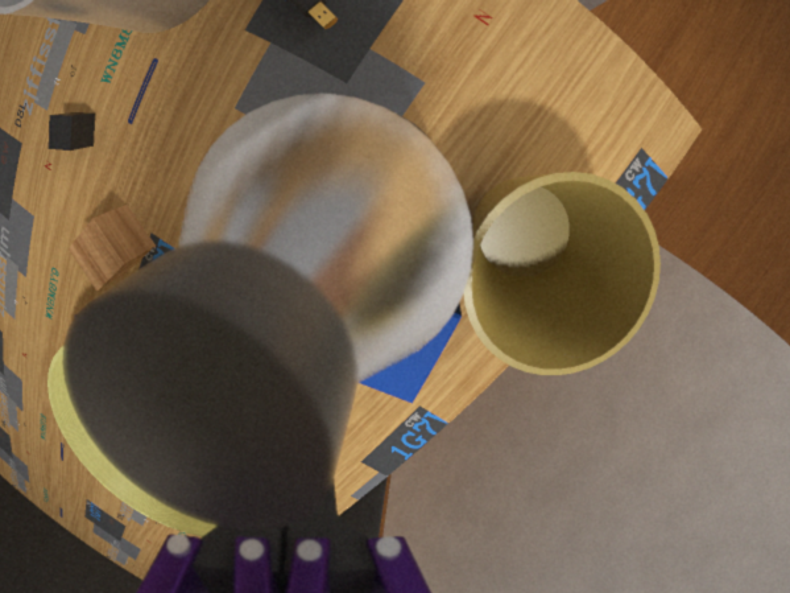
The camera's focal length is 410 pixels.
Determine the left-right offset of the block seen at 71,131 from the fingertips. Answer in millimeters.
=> Left by 144 millimeters.
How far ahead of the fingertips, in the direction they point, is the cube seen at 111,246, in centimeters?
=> 11.6 centimeters.
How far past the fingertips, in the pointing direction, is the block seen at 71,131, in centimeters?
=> 13.8 centimeters.
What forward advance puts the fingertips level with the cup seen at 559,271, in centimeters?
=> 8.1 centimeters.
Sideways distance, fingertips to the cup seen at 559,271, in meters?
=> Right by 0.133 meters.
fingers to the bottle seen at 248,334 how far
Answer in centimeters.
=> 10.0 centimeters.
